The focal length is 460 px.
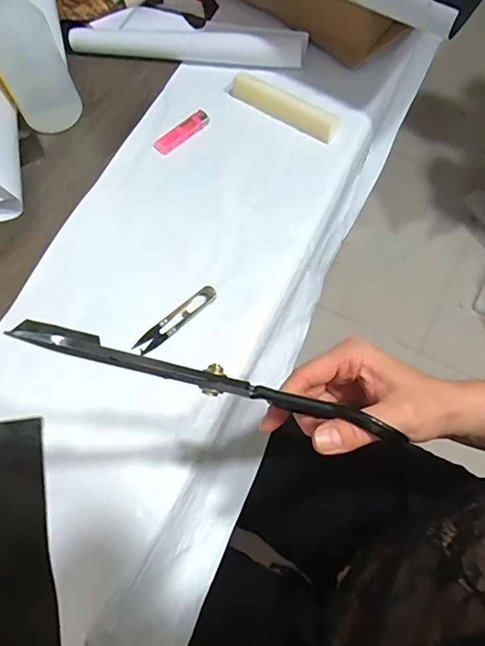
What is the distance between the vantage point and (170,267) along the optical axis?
525 millimetres

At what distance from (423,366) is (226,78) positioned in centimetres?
88.3

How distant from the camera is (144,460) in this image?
431 millimetres

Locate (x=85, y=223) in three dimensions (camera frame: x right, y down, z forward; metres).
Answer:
(-0.182, -0.116, 0.535)

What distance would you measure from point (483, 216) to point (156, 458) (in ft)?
4.33

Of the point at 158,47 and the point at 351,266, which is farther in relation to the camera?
the point at 351,266

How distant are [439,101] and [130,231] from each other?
1425mm

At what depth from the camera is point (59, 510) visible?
40.6 cm

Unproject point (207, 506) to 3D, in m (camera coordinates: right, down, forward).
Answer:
(-0.035, 0.185, 0.464)

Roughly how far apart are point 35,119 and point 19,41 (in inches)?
3.57

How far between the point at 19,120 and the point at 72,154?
0.08 m

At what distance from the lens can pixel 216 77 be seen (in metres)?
0.63

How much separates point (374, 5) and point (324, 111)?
0.12m

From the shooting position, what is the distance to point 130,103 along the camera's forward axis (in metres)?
0.63

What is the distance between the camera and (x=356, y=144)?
57.7 centimetres

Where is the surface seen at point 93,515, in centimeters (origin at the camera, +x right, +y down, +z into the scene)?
(-13.2, 17.1, 40.8)

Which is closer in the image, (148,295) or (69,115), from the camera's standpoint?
(148,295)

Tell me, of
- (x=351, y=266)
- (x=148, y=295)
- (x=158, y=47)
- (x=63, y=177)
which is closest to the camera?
(x=148, y=295)

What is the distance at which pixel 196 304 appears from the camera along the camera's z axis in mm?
493

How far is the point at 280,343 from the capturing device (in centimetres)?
51.4

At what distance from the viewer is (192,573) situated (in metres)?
0.45

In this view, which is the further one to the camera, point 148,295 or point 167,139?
point 167,139

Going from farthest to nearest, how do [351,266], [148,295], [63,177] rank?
[351,266], [63,177], [148,295]
